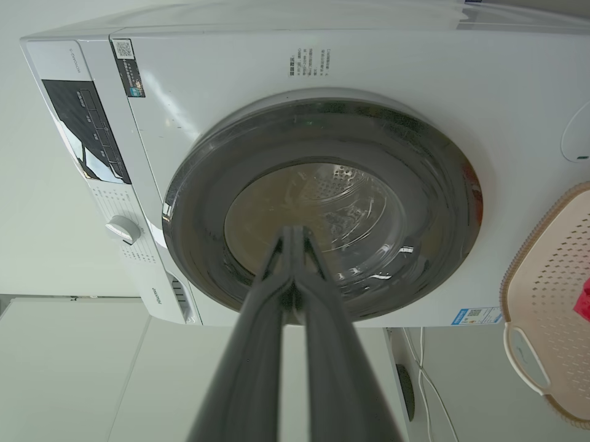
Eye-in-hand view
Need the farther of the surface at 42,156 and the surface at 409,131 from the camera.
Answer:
The surface at 42,156
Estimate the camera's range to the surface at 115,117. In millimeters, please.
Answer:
Roughly 400mm
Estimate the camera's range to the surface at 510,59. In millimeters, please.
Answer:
Roughly 358mm
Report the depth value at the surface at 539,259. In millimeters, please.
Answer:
Roughly 497mm
